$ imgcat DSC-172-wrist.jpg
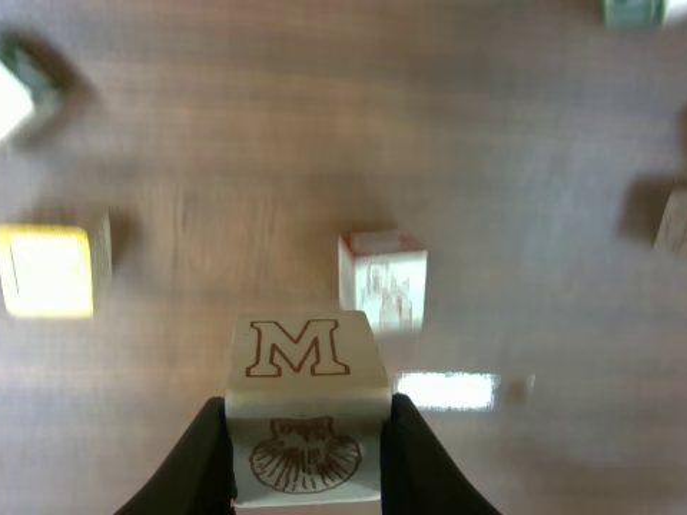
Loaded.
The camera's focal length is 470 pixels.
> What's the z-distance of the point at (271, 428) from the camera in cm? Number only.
8.6
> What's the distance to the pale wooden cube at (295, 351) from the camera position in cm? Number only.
9.8
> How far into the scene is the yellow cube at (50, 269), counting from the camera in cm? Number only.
15.2
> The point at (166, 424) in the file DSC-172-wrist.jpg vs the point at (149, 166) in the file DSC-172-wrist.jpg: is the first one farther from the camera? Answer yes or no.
yes
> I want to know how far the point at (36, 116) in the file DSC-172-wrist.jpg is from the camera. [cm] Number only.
15.0
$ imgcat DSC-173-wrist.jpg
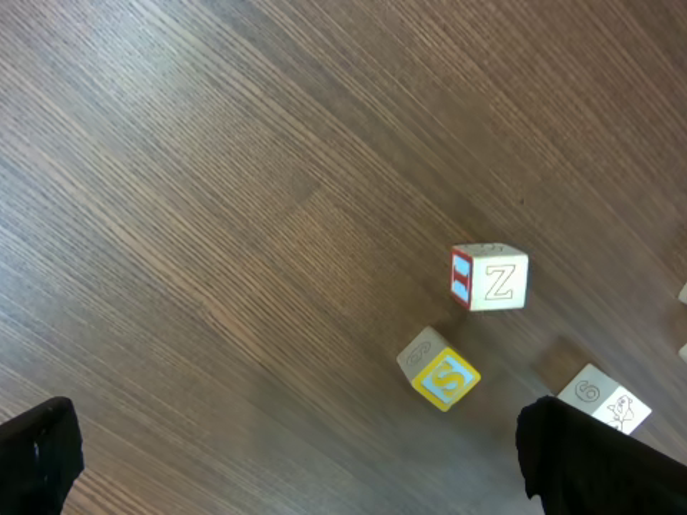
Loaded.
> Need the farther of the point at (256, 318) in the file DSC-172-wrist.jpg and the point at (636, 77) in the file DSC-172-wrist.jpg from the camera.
point at (636, 77) in the file DSC-172-wrist.jpg
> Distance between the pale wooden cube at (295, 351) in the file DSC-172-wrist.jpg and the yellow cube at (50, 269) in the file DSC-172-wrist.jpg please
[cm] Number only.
10.6
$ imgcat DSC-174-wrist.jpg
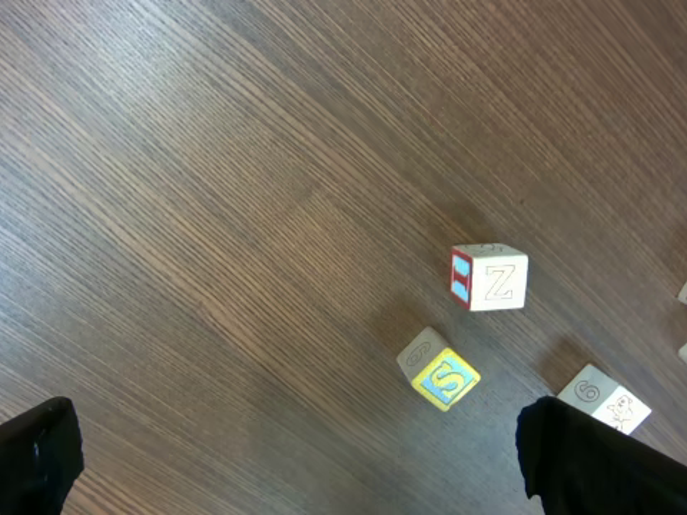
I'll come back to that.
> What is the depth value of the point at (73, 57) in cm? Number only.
22.0
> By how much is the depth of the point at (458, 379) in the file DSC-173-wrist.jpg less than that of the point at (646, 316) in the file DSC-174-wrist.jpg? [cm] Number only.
4.6
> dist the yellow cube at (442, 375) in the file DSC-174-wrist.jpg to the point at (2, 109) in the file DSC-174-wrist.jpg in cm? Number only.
26.8
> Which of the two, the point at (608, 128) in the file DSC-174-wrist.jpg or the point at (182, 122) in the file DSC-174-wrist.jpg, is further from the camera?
point at (608, 128) in the file DSC-174-wrist.jpg
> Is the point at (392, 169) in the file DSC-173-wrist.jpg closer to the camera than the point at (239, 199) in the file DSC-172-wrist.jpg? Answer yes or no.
no
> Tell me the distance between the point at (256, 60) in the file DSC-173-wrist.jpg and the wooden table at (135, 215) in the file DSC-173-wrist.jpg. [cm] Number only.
10.3
